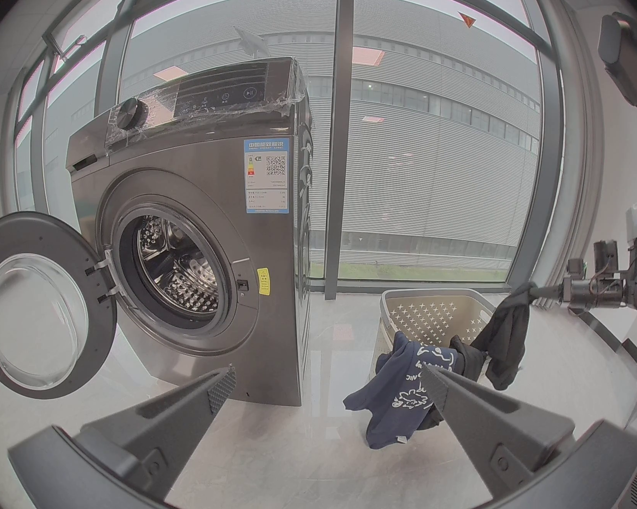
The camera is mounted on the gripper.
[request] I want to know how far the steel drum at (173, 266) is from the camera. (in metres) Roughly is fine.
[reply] About 0.66 metres.
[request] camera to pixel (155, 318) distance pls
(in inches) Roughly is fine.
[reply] It's roughly 16 inches from the lens.
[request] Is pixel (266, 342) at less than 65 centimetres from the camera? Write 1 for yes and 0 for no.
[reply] 1
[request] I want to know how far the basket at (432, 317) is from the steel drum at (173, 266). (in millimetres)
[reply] Somewhere around 960 millimetres.
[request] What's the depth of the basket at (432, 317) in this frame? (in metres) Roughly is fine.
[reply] Its depth is about 0.61 metres.
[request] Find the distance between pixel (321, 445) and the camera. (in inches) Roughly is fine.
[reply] 17 inches.
